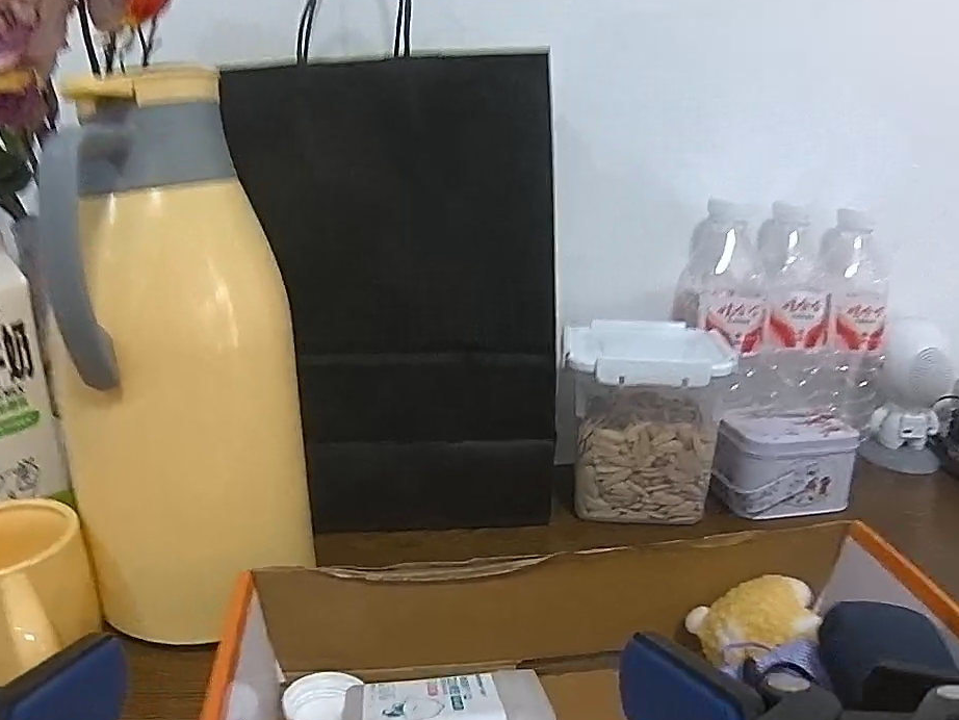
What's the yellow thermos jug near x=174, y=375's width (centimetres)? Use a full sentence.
Measured across, the yellow thermos jug near x=174, y=375 comes to 13.2 cm.
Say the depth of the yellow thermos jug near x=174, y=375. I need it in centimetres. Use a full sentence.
The distance from the camera to the yellow thermos jug near x=174, y=375 is 37.7 cm.
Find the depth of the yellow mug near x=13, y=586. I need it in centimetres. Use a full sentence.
Measured from the camera, the yellow mug near x=13, y=586 is 35.6 cm away.
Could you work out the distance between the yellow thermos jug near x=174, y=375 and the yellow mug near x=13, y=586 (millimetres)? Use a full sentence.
In the real scene, the yellow thermos jug near x=174, y=375 and the yellow mug near x=13, y=586 are separated by 135 mm, point to point.
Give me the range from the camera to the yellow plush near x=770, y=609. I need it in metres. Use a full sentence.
The yellow plush near x=770, y=609 lies at roughly 0.333 m from the camera.
